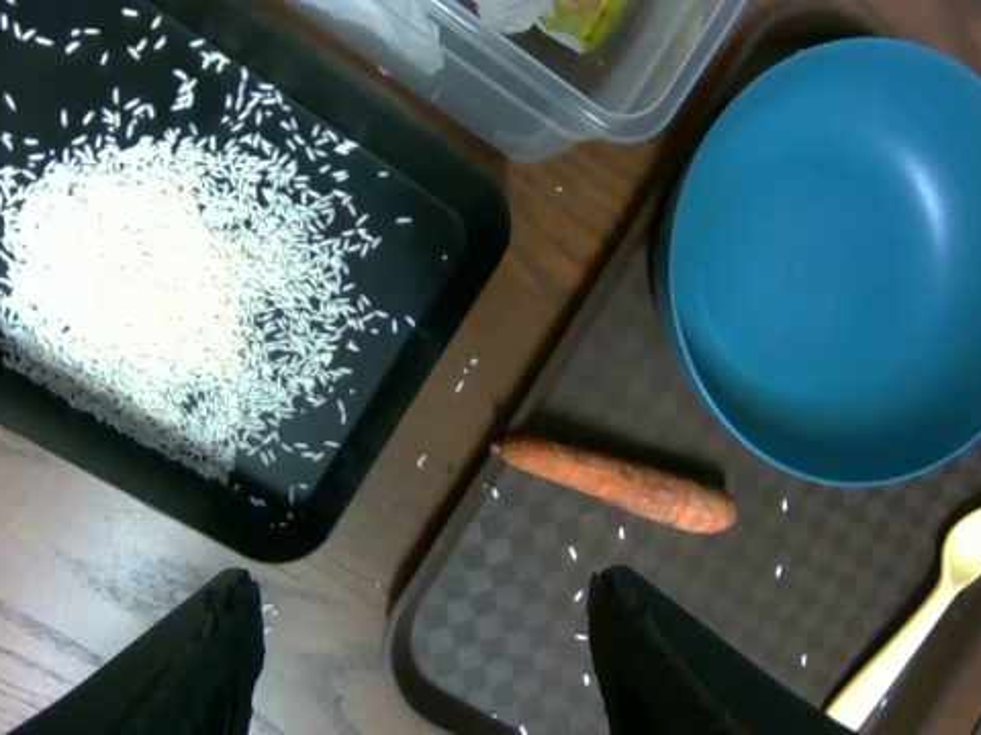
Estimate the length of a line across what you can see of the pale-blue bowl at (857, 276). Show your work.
True size ≈ 20.1 cm
Opposite edges: (766, 455), (961, 66)
Size in pixels = √((961 − 766)² + (455 − 66)²) = 435 px
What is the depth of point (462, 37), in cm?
22.0
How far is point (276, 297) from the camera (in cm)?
30.2
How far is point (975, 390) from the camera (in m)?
0.322
